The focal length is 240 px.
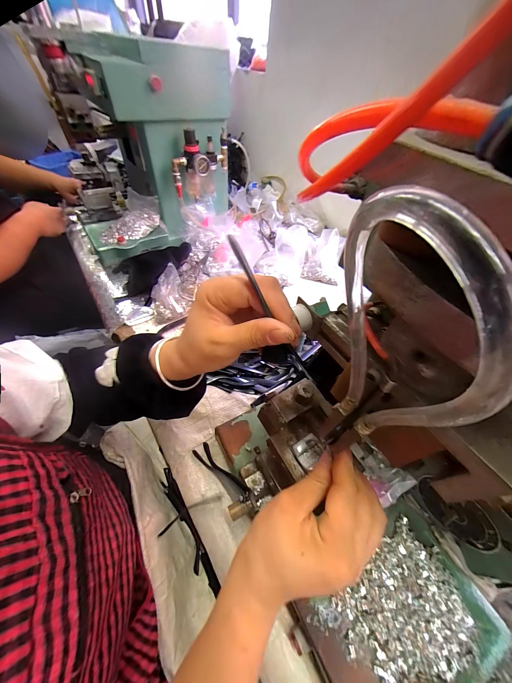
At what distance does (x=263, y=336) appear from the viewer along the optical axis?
0.174 meters

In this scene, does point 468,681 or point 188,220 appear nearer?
point 468,681

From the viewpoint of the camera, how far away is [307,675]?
0.280 metres

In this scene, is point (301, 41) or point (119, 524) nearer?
point (119, 524)

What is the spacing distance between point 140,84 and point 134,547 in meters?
0.879

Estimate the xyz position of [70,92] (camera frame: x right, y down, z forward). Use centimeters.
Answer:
(-45.4, -60.8, 58.8)

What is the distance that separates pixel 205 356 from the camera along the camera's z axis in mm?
201

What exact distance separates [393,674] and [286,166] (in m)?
1.616

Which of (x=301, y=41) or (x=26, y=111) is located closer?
(x=301, y=41)

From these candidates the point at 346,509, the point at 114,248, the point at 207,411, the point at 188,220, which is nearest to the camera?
the point at 346,509

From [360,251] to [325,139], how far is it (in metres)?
0.061

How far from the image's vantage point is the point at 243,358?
543 mm

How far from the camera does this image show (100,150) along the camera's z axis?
3.399 ft

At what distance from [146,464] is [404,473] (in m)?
0.432

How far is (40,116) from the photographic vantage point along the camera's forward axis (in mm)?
1039

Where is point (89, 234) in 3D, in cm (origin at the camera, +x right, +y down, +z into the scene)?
(-49.3, -31.5, 71.0)

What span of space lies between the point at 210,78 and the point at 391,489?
0.935 metres

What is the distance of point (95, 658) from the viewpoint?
199mm

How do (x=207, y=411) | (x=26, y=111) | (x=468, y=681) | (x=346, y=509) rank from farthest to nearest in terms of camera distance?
(x=26, y=111) > (x=207, y=411) > (x=468, y=681) > (x=346, y=509)

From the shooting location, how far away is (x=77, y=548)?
0.212 metres

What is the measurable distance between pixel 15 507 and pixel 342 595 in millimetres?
345

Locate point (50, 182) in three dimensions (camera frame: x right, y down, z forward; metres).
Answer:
(-0.735, -0.568, 0.862)

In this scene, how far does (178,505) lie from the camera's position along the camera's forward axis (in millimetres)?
459
